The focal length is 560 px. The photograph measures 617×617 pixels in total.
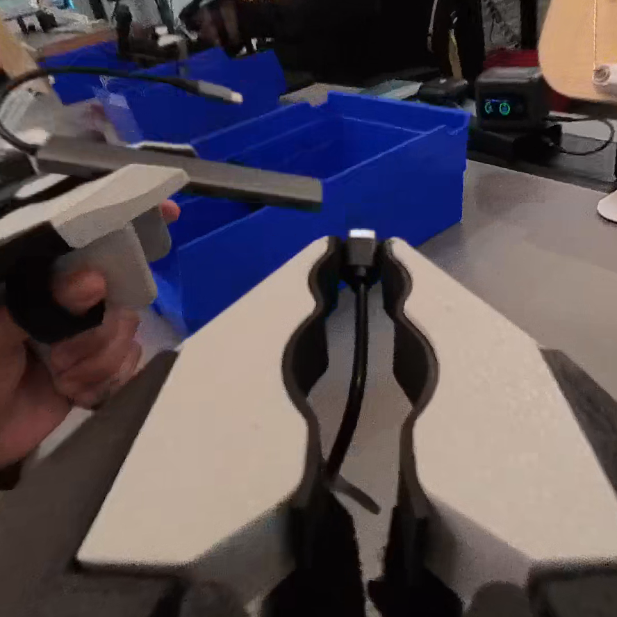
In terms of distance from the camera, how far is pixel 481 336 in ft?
0.313

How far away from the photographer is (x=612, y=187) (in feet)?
1.699

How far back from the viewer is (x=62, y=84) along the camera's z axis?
1521mm

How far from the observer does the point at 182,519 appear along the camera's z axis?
7.0 centimetres

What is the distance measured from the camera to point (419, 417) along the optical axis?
0.081 m

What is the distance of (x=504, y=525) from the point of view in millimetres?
65

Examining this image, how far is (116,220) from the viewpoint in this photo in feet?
0.785

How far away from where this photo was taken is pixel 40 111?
1.505m
